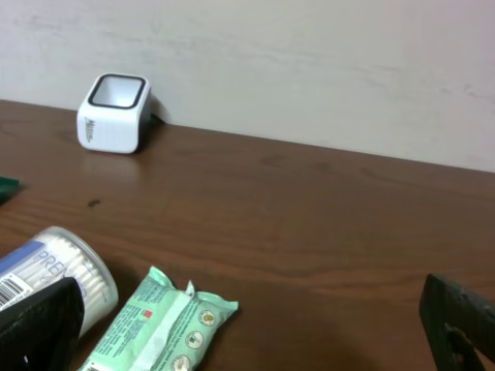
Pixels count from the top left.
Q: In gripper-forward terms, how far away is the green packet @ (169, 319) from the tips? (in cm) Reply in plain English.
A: The green packet @ (169, 319): 10.7 cm.
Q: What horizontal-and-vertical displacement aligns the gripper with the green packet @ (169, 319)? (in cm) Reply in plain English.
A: The offset is 5.6 cm left and 11.9 cm down.
